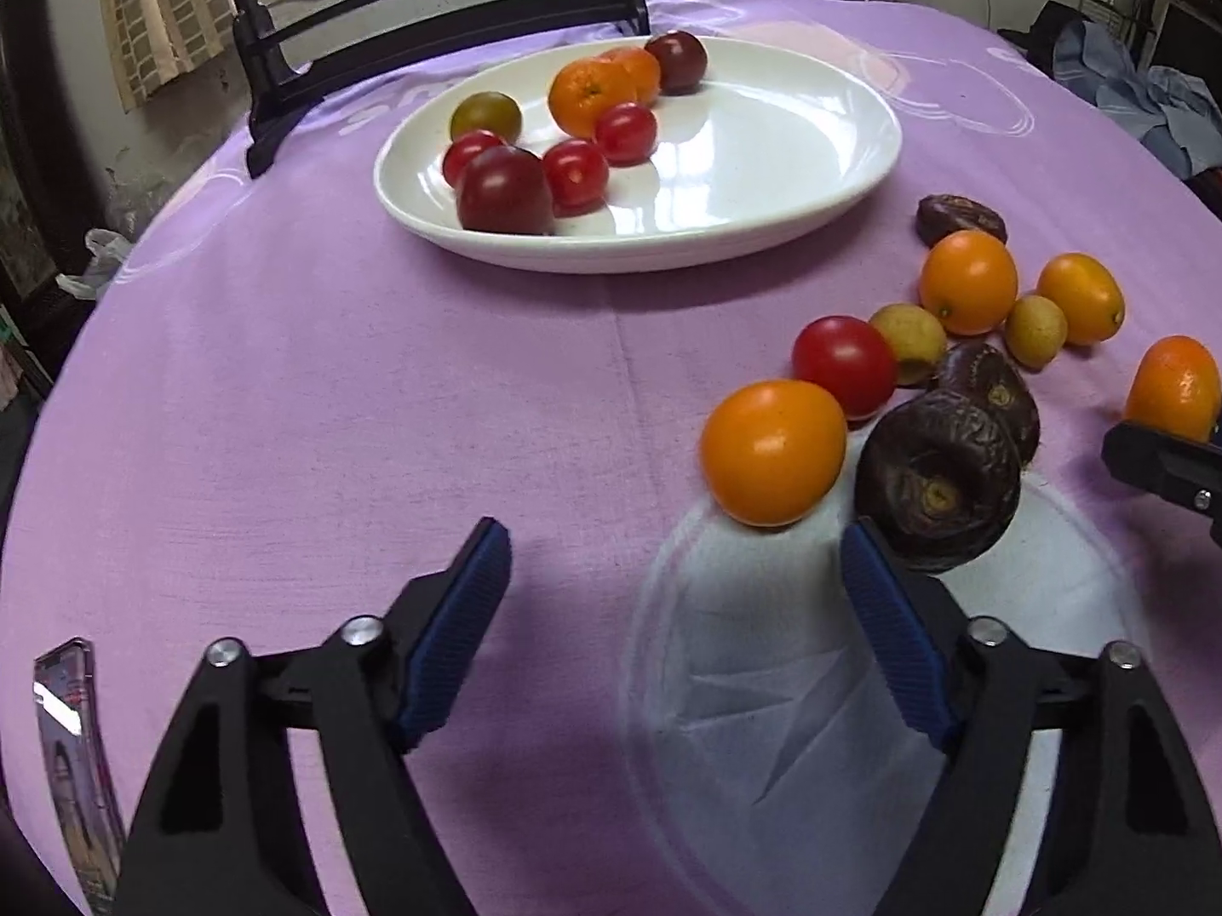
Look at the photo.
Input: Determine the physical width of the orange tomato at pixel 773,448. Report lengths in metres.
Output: ~0.036 metres
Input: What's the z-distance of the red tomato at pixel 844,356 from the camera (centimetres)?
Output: ~13.8 centimetres
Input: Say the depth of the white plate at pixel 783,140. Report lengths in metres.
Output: ~0.249 metres
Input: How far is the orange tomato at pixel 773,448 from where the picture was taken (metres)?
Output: ~0.118 metres
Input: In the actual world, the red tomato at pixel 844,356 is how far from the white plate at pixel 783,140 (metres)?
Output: ~0.165 metres
